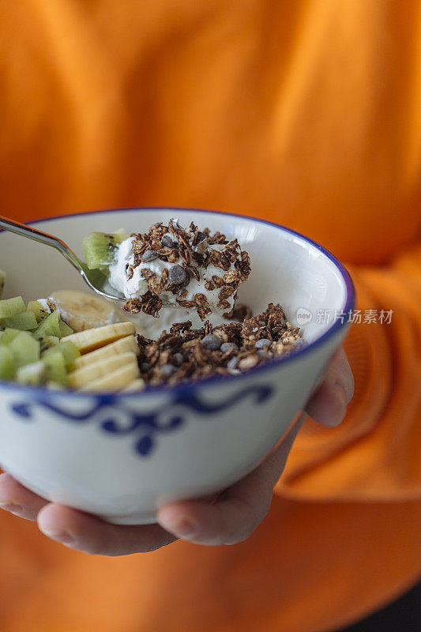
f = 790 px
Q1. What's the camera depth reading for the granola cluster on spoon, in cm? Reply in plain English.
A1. The camera is separated from the granola cluster on spoon by 29.8cm.

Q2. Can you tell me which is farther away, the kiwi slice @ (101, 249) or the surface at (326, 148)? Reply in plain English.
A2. Measured from the camera, the farther of the kiwi slice @ (101, 249) and the surface at (326, 148) is the surface at (326, 148).

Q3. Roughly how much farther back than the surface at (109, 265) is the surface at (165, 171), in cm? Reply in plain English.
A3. The depth of the surface at (165, 171) exceeds that of the surface at (109, 265) by 7.3cm.

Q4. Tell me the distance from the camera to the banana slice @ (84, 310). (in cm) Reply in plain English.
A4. The z-distance from the camera to the banana slice @ (84, 310) is 30.4cm.

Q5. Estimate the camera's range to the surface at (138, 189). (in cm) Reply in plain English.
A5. The range from the camera to the surface at (138, 189) is 39.6cm.

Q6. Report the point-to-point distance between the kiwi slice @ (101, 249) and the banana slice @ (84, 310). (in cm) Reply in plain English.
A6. The estimated distance from the banana slice @ (84, 310) to the kiwi slice @ (101, 249) is 2.8cm.

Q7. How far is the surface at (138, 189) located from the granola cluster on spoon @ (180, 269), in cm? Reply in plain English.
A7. The distance of the surface at (138, 189) from the granola cluster on spoon @ (180, 269) is about 11.1cm.

